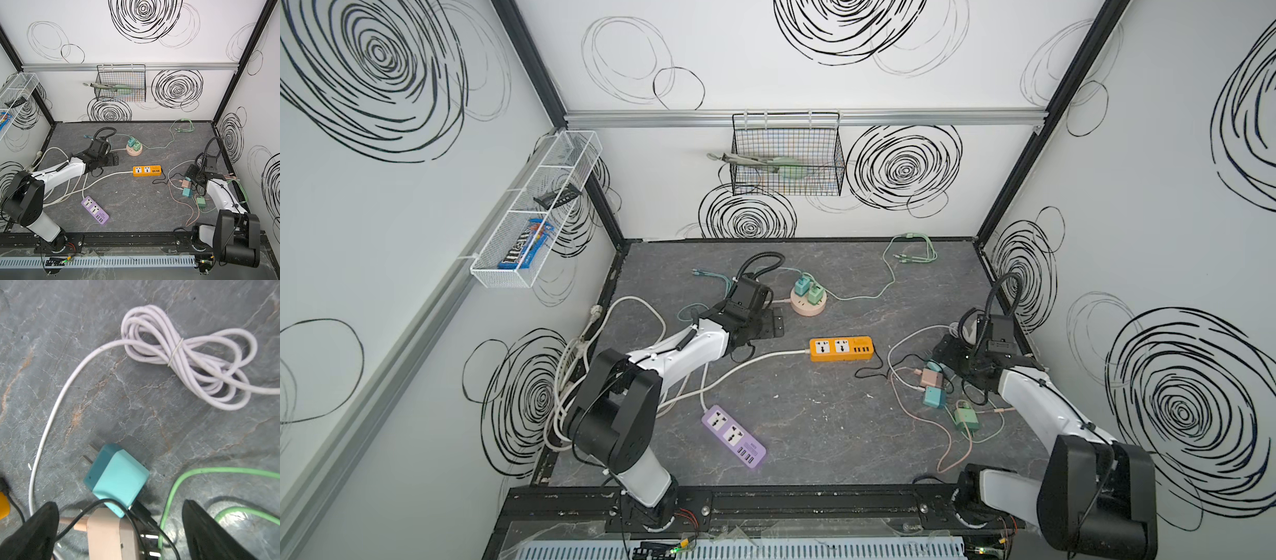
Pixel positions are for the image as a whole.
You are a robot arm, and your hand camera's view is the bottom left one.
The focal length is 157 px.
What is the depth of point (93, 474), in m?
0.138
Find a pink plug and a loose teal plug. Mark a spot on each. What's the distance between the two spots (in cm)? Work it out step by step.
Pink plug: pixel (109, 534), depth ~ 13.3 cm
Loose teal plug: pixel (119, 478), depth ~ 13.0 cm
Difference across the image ~ 4.6 cm
Depth difference = 13.3 - 13.0 = 0.3 cm
Distance = sqrt(difference across the image**2 + depth difference**2) = sqrt(4.6**2 + 0.3**2) = 4.6 cm
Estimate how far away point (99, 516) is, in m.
0.142
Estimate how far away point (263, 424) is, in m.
0.121
